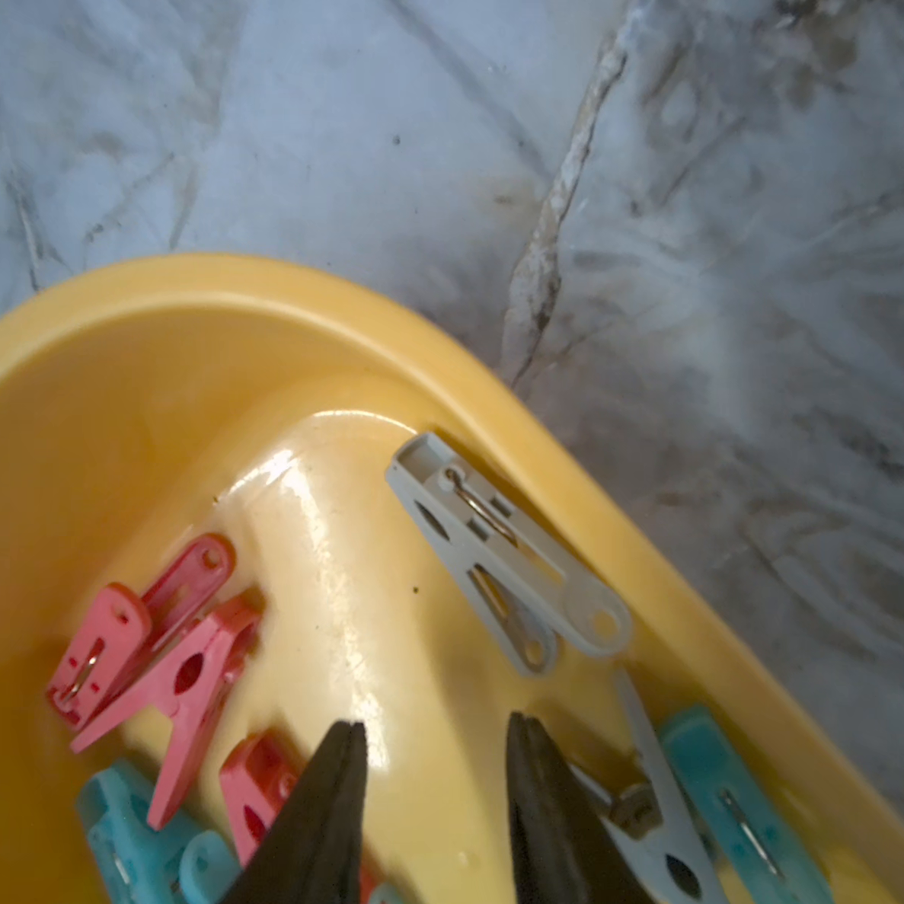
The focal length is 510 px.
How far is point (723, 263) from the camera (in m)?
0.11
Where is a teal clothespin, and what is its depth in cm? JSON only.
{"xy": [776, 867], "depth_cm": 10.3}
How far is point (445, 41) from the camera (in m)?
0.11
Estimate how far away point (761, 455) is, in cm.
11.4
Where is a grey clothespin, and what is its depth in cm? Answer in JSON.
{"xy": [502, 560], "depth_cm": 10.3}
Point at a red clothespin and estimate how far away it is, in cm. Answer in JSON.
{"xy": [126, 626], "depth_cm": 11.2}
